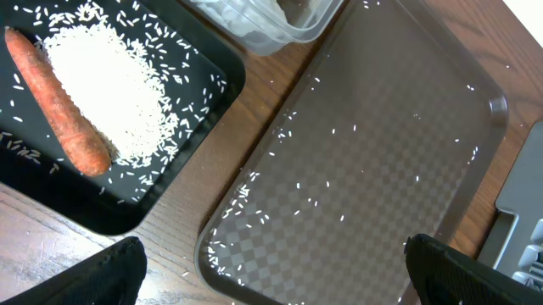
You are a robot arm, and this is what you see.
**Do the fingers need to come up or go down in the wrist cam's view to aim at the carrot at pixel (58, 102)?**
up

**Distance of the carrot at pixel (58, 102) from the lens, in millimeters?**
217

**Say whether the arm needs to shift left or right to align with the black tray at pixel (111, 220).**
left

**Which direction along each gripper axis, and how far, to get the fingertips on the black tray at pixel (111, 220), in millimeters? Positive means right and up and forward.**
(-142, -87, 119)

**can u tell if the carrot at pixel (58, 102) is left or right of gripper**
left

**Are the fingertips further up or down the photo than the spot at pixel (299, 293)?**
up

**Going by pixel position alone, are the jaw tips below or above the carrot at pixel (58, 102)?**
below

